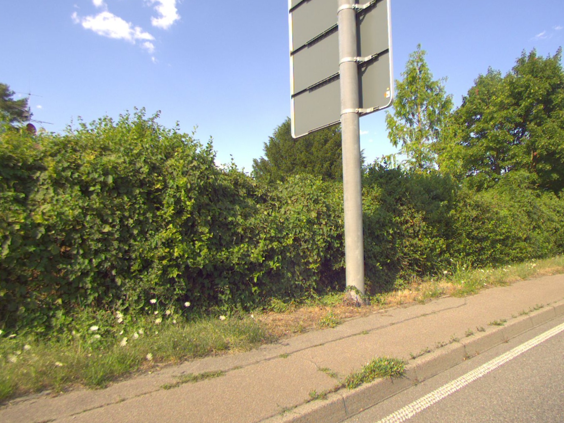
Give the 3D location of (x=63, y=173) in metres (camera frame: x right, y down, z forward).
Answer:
(-2.44, -0.40, 4.53)

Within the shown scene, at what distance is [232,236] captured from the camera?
18.4 feet

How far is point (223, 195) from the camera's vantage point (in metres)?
5.97

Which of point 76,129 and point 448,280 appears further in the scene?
point 448,280

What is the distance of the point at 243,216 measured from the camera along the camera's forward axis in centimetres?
574

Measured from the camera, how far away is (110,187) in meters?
4.77

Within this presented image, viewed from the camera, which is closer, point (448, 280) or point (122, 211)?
point (122, 211)

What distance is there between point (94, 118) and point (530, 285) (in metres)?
8.59

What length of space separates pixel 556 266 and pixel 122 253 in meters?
11.2

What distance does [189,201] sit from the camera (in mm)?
5293

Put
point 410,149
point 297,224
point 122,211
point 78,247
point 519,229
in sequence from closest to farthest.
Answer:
point 78,247
point 122,211
point 297,224
point 519,229
point 410,149

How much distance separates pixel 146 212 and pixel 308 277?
2806 mm

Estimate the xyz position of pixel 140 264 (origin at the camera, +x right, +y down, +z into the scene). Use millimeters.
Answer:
(-1681, 608, 4785)

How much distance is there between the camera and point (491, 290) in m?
7.64

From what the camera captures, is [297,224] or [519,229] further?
[519,229]

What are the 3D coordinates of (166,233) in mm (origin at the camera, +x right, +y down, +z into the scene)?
(-1386, 251, 4830)

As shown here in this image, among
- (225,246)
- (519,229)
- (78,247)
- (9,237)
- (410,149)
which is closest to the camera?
(9,237)

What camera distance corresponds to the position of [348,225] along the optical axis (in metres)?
6.52

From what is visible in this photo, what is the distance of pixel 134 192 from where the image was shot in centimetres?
485

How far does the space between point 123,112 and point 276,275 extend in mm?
3507

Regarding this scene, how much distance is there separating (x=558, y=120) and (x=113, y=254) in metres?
23.1

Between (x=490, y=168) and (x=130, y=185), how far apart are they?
81.4ft

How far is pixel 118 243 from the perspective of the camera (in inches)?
183
